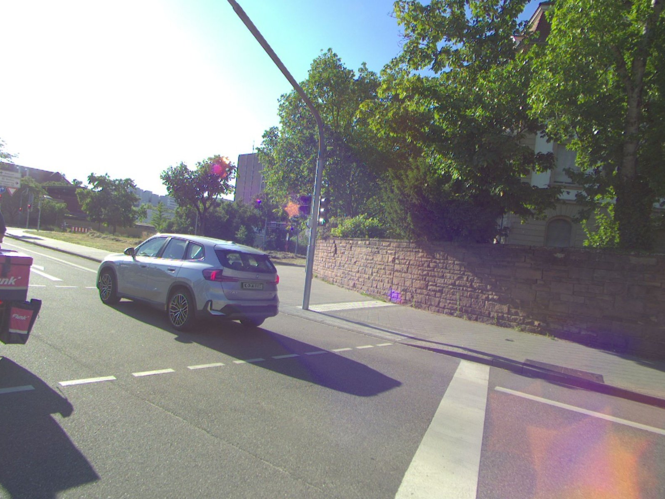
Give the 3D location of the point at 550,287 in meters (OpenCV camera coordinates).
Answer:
(5.90, 0.99, 11.16)

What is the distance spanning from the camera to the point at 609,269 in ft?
33.6

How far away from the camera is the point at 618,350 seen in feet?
32.8

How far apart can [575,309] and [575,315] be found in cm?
16

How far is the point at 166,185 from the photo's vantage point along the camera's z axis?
48887 mm

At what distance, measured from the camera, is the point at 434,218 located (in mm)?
12792

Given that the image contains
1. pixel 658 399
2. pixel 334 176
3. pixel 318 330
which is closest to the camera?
pixel 658 399

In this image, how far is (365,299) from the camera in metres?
15.5

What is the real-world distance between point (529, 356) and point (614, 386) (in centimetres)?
169

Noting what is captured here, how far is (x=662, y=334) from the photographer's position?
31.2 feet

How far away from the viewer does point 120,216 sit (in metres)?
77.7

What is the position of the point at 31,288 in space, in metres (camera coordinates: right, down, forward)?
(-3.01, 0.38, 4.03)

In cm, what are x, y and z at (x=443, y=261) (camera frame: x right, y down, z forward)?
(372, 39, 1378)

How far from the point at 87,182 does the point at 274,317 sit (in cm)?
8544

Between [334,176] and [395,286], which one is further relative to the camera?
[334,176]

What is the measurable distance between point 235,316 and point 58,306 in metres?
3.80

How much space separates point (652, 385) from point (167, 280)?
867 cm

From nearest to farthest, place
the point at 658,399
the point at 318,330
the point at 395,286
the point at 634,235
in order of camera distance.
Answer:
the point at 658,399 → the point at 318,330 → the point at 634,235 → the point at 395,286

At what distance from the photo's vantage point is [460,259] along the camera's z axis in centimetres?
1326

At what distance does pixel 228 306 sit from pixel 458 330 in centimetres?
681

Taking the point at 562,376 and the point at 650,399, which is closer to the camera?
the point at 650,399

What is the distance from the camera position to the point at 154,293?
741 centimetres

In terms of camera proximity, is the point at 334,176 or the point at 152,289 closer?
the point at 152,289
